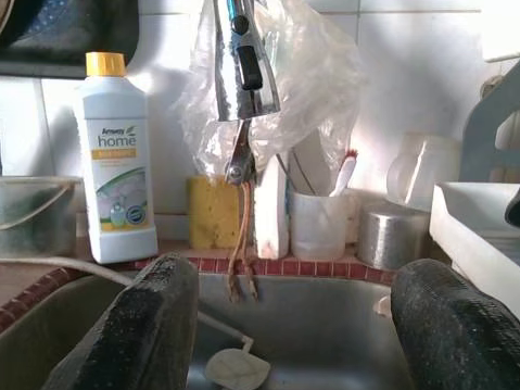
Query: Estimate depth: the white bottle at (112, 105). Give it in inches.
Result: about 18.3 in
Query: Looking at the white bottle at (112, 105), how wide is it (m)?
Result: about 0.070 m
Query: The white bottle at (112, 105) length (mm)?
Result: about 229 mm
